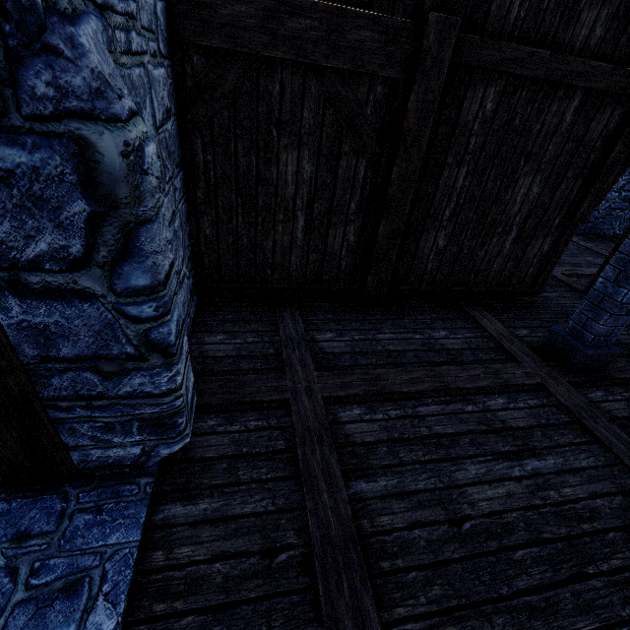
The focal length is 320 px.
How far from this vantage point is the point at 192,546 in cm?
199

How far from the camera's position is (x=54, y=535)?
6.30 ft

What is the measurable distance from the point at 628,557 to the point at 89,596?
3.50 m

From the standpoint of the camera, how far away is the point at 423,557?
209 centimetres

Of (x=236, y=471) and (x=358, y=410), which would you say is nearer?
(x=236, y=471)

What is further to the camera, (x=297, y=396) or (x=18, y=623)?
(x=297, y=396)

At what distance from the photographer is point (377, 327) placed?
4.30 metres

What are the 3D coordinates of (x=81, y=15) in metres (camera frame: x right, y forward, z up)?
(-0.80, 1.07, 1.02)

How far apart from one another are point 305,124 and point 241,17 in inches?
39.2

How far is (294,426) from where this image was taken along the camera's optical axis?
9.12 ft

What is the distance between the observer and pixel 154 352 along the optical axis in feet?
5.70

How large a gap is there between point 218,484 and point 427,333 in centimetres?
318

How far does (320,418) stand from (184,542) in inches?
52.8

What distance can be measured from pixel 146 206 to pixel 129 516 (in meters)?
1.97

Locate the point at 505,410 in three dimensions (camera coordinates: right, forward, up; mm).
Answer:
(1984, 3281, -1000)

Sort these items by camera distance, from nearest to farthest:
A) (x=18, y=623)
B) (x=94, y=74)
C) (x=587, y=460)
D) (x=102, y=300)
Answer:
(x=94, y=74), (x=102, y=300), (x=18, y=623), (x=587, y=460)

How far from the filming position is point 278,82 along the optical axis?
3113 millimetres

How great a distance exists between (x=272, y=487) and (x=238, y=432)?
1.84 ft

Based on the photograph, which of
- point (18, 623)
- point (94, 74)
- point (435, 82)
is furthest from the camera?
point (435, 82)

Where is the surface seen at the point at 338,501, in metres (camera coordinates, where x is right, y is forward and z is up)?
(0.17, 2.29, -1.36)

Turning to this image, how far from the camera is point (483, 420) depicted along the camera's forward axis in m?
3.13

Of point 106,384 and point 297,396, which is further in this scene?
point 297,396

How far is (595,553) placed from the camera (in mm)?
2232
